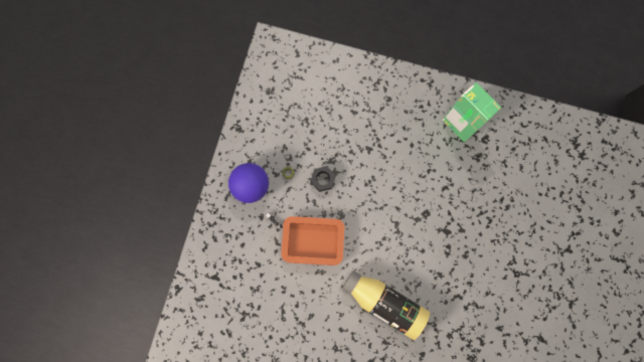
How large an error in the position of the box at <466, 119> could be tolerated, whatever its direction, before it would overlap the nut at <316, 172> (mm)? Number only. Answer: 183
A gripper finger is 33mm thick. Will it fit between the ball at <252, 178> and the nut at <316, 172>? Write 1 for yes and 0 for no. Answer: 1
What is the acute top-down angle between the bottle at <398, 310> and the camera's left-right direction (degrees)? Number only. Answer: 32
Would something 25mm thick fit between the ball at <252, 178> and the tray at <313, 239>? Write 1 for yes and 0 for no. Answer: 1
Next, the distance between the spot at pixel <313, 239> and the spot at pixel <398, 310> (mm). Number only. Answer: 152
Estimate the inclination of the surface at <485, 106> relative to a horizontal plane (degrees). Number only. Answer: 0
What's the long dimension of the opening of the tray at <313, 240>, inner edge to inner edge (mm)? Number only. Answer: 68
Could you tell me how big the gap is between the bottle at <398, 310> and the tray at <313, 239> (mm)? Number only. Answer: 20
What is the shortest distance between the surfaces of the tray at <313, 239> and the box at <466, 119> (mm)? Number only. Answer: 217
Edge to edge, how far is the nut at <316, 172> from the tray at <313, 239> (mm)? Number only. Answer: 40
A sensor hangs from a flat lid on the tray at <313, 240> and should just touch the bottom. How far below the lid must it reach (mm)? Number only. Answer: 12
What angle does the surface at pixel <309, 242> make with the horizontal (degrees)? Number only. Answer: 0
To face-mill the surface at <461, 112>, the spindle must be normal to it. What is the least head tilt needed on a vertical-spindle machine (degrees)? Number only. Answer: 90
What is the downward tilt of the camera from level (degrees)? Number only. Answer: 80
